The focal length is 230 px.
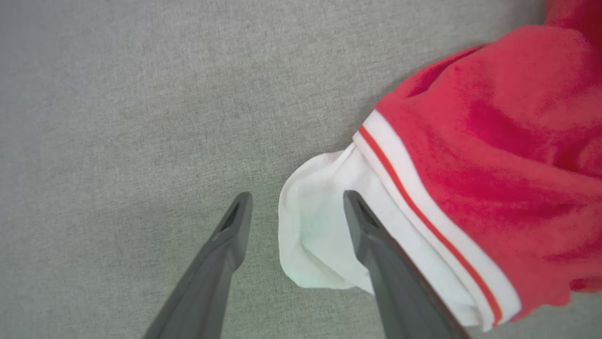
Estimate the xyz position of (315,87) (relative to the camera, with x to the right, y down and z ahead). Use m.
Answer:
(0.009, -0.046, 0.143)

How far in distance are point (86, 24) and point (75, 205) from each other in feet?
0.48

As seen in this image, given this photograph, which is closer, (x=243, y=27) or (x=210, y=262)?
(x=210, y=262)

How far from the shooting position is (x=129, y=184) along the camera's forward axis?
0.494 feet

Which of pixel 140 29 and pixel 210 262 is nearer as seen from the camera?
pixel 210 262

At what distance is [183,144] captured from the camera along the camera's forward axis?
0.15 meters

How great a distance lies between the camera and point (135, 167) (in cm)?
15.1

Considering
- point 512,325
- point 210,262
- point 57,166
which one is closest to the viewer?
point 210,262

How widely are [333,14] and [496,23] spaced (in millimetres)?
101

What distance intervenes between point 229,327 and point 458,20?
0.774ft

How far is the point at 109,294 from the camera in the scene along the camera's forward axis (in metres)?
0.15

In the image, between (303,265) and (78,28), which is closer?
(303,265)

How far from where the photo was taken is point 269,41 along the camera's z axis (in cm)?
15.3

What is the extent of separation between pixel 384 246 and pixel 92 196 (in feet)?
0.62

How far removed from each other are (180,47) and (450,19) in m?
0.18

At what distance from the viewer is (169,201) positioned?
145 millimetres

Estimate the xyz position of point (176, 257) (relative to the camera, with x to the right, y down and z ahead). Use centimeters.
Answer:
(-7.8, 6.0, 14.2)

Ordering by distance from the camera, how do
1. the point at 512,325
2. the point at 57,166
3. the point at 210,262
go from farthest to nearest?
the point at 57,166, the point at 512,325, the point at 210,262

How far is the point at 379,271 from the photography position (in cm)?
6.9

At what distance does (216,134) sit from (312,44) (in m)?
0.08

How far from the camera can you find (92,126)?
0.532ft

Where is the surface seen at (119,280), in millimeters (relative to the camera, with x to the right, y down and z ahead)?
(-120, 78, 146)

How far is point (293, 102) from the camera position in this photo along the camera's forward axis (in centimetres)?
14.3
